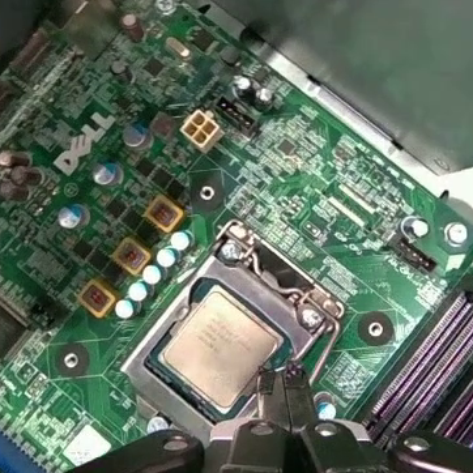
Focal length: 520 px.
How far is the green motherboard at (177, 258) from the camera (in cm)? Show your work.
True span: about 16.0 cm
Edges: (27, 454), (304, 93)
Apparent span = sqrt((304 - 27)^2 + (454 - 93)^2) = 455 px
Distance from the camera = focal length * true span / apparent span = 520 * 16.0 / 455 = 18.3 cm
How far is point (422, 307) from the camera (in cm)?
18.0
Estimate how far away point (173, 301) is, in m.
0.178
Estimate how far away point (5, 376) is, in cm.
18.0
